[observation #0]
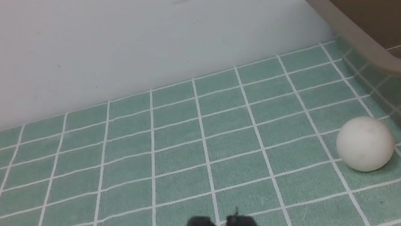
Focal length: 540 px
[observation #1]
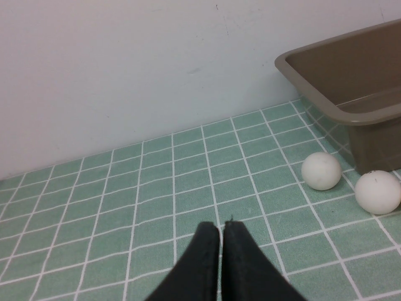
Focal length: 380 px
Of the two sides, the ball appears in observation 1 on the right.
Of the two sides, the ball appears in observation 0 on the right.
